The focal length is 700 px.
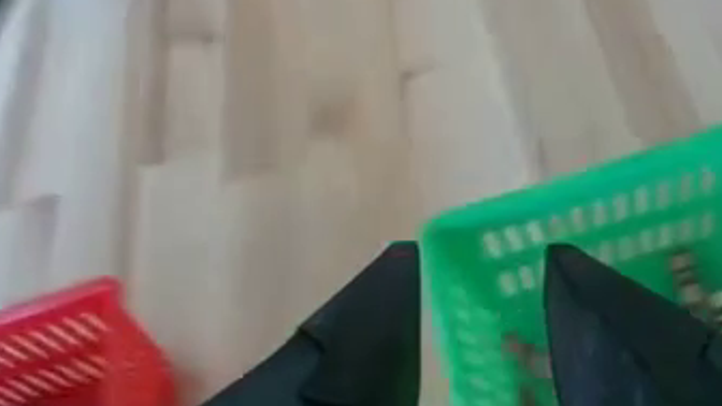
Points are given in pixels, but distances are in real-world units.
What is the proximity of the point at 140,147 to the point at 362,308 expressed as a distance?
28.8 centimetres

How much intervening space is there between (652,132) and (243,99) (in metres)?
0.188

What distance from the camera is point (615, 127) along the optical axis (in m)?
0.268

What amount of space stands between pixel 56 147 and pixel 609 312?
34.1 centimetres

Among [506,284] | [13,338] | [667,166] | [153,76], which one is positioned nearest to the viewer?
[667,166]

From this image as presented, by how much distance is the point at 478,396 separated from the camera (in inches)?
7.65

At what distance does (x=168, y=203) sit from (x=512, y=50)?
0.555 ft

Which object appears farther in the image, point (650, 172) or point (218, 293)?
point (218, 293)

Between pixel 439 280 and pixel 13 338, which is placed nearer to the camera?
pixel 439 280

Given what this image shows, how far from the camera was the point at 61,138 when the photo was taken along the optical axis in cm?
36.7

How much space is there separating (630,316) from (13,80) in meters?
0.402

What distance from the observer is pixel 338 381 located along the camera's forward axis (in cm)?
6.5

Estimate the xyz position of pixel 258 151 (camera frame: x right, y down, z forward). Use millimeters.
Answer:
(-46, -24, 321)

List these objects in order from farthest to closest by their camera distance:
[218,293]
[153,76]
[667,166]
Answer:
[153,76], [218,293], [667,166]

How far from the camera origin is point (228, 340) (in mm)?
282

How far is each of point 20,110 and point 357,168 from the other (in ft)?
0.675

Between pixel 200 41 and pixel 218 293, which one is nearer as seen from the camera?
pixel 218 293

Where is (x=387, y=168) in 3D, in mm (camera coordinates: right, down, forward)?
(12, -15, 294)

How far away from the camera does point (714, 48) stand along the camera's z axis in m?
0.269

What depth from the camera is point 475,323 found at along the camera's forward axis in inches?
8.56

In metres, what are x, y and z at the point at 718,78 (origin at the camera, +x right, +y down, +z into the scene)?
(0.142, -0.049, 0.262)

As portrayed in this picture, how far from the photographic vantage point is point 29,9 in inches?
16.89

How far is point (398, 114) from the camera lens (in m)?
0.305
